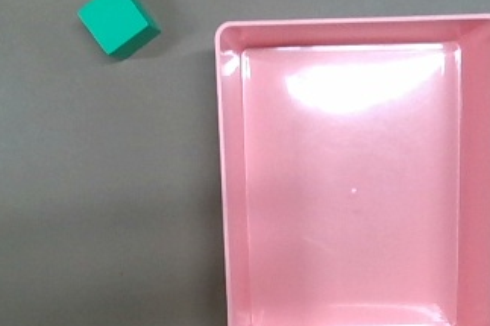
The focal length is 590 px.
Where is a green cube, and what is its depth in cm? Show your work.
Pixel: (114, 17)
Edges: (96, 39), (140, 4)
Size in the image = √((140 − 96)² + (39 − 4)²) = 56 px
Real size ≈ 5.3 cm
Distance from the camera = focal length × real size / size in the image = 590 × 5.3 / 56 = 55.8 cm
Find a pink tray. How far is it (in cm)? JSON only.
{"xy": [360, 123], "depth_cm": 59.7}
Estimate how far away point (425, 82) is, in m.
0.59
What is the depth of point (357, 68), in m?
0.59
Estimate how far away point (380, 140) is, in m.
0.60
